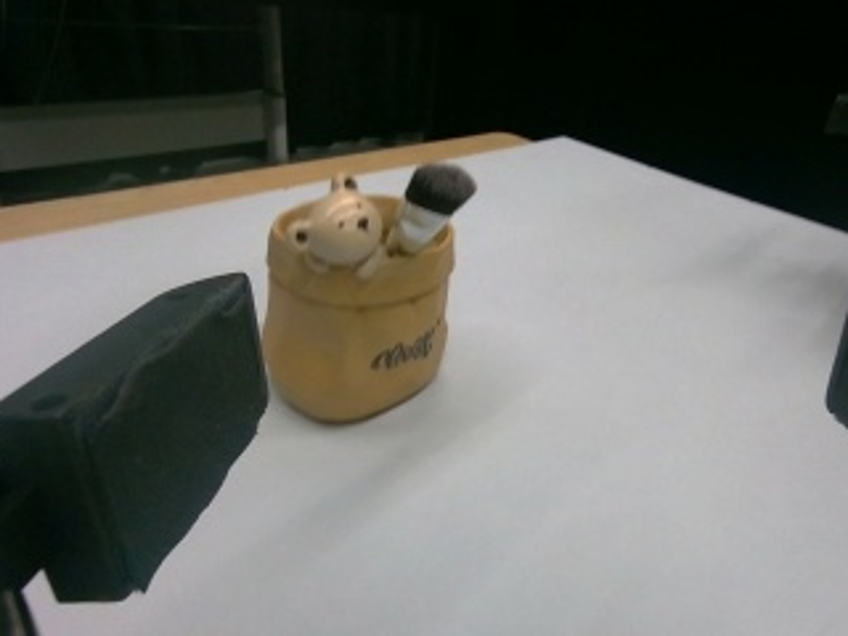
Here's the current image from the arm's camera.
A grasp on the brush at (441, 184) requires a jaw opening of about 1.8cm.
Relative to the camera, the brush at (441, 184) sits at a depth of 18.9cm.
